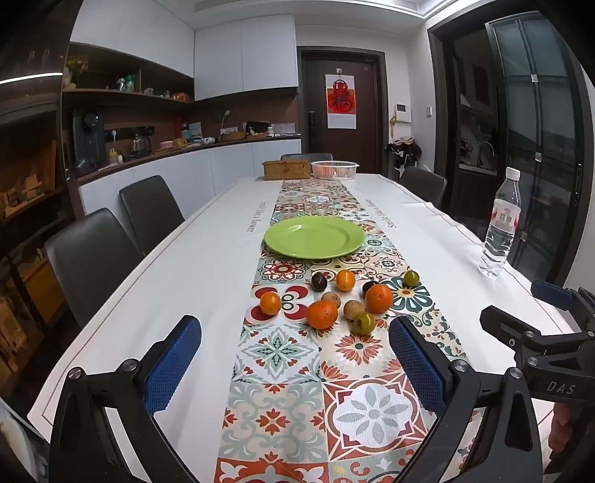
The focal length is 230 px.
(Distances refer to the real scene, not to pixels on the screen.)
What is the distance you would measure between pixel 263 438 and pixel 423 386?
171mm

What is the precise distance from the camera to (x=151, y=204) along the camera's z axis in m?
1.007

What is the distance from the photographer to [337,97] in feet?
6.925

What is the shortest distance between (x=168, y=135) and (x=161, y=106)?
1.155 ft

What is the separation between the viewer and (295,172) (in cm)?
118.0

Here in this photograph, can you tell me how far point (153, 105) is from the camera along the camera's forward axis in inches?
55.99

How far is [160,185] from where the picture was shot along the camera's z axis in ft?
3.605

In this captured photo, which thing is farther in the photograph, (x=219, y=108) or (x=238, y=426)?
(x=219, y=108)

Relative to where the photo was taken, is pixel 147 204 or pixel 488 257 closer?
pixel 488 257

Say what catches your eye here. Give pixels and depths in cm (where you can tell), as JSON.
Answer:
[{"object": "water bottle", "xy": [500, 227]}, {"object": "empty green plate", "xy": [314, 237], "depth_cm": 52.1}, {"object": "white basket", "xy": [335, 170], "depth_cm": 114.1}, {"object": "wicker box", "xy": [286, 169], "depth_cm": 117.6}]

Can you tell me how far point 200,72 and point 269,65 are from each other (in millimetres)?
678

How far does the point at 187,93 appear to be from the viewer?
5.727ft

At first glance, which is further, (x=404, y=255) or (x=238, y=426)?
(x=404, y=255)

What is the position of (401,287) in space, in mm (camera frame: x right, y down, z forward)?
(179, 59, 350)

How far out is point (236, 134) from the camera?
2.010 meters

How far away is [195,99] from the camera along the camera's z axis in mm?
1708

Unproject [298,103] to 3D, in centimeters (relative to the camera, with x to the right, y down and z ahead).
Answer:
(3.4, -153.8, 200.3)

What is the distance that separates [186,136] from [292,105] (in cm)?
119.9
